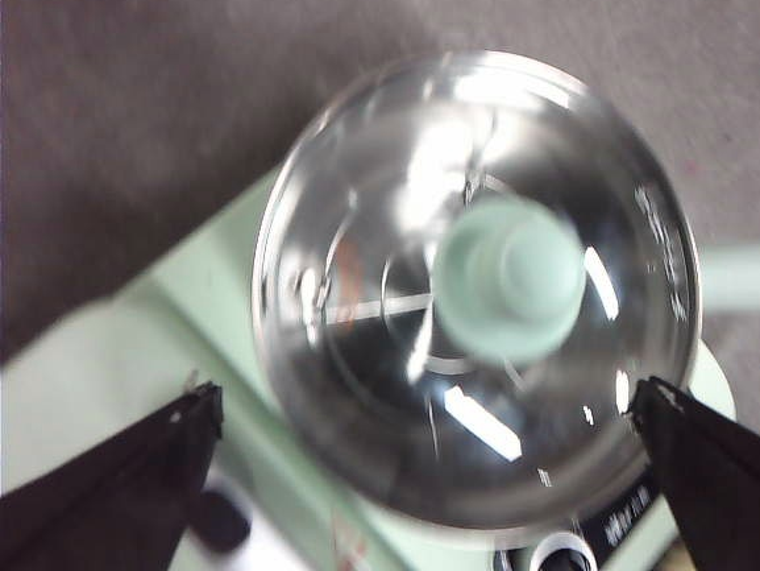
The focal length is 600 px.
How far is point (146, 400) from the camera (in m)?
0.224
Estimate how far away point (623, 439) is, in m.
0.211
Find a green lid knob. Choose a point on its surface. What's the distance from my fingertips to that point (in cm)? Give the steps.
Where the fingertips would meet: pixel (436, 399), depth ≈ 12.3 cm
Green lid knob: pixel (507, 268), depth ≈ 16.1 cm
Ahead = object depth - fingertip depth = 16.1 - 12.3 = 3.8 cm
Right of the fingertips ≈ 2.0 cm
Down from the fingertips ≈ -2.6 cm
Distance = sqrt(ahead^2 + right^2 + down^2) = sqrt(3.8^2 + 2.0^2 + (-2.6)^2) = 5.0 cm
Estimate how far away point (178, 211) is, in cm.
32.1
